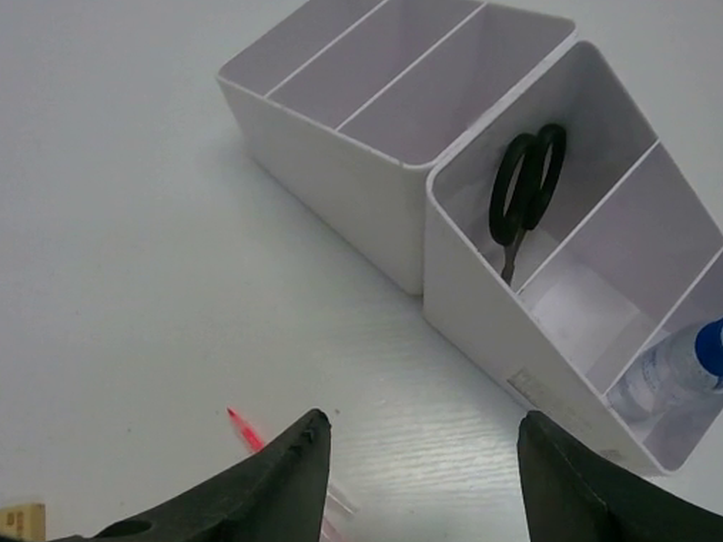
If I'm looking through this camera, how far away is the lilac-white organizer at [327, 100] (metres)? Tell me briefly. Maybe 0.281 m.
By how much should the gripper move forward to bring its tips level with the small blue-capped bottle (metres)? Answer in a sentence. The small blue-capped bottle is 0.054 m ahead.
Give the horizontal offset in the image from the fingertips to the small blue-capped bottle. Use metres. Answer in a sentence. It's 0.109 m to the right.
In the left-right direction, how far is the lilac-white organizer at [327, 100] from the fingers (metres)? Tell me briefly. About 0.048 m to the left, I think.
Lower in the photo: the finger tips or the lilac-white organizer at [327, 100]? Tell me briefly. In the photo, the finger tips appear lower than the lilac-white organizer at [327, 100].
